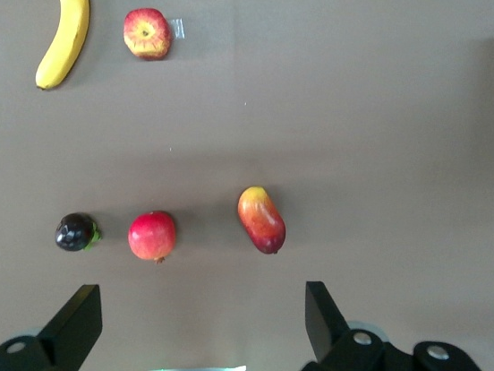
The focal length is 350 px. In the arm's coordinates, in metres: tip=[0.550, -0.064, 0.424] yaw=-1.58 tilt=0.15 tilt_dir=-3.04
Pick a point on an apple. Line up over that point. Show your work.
Apple: pixel (146, 28)
Where the gripper would land: (216, 136)
Error right in the image ≈ -0.095 m
Error up in the image ≈ 0.166 m
Image right, in the arm's axes = (cos(yaw), sin(yaw)) = (cos(-1.58), sin(-1.58)) = (-0.009, -1.000)
Image up, in the arm's axes = (-sin(yaw), cos(yaw)) = (1.000, -0.009)
Move = error right × image right + error up × image up = -0.095 × (-0.009, -1.000) + 0.166 × (1.000, -0.009) = (0.167, 0.094) m
Goal = tip + move = (0.550, -0.064) + (0.167, 0.094) = (0.717, 0.030) m
Distance to move = √(0.167² + 0.094²) = 0.192 m
Already lined up (within 0.02 m)? 0.192 ≥ 0.02, so no
